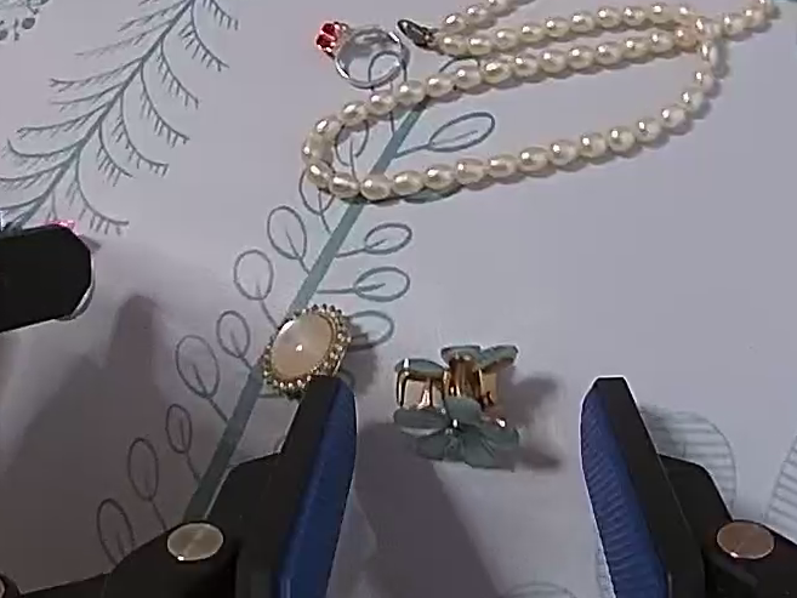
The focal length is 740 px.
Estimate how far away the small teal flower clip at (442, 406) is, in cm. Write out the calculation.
Real size ~ 1.7 cm
Opposite edges: (397, 406), (499, 406)
Apparent size = 499 - 397 = 102 px
Distance from the camera = focal length * real size / apparent size = 740 * 1.7 / 102 = 12.3 cm
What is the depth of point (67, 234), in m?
0.133
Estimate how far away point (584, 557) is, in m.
0.117
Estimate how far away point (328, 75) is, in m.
0.178
